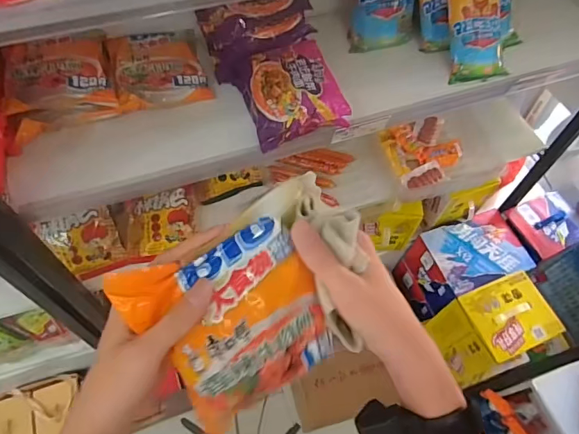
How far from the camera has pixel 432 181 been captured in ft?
3.47

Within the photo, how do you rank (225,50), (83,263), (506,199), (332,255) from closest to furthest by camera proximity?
1. (332,255)
2. (225,50)
3. (83,263)
4. (506,199)

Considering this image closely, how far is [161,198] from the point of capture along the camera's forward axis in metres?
0.97

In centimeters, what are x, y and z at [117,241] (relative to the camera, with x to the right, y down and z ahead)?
(-35.9, 5.1, 93.2)

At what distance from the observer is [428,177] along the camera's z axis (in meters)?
1.06

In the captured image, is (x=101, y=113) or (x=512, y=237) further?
(x=512, y=237)

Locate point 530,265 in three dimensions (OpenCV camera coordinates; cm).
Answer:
(67.3, 13.5, 124.5)

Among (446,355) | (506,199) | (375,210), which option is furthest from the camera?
(506,199)

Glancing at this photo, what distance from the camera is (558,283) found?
5.390 ft

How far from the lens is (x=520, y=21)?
1.15 metres

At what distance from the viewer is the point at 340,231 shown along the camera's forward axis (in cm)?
33.6

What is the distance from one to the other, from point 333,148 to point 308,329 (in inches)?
30.65

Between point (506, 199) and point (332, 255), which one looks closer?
point (332, 255)

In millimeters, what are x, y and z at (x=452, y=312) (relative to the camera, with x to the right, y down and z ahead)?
(427, 250, 1170)

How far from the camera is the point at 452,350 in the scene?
118.2 centimetres

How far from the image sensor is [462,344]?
3.796ft

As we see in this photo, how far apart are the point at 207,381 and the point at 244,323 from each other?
0.168ft

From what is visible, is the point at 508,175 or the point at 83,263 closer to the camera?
the point at 83,263

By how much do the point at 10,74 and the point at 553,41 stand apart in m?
1.17

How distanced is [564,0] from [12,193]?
4.020 ft

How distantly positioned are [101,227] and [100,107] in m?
0.29

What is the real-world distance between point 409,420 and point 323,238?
16.6 cm

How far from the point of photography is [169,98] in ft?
2.44
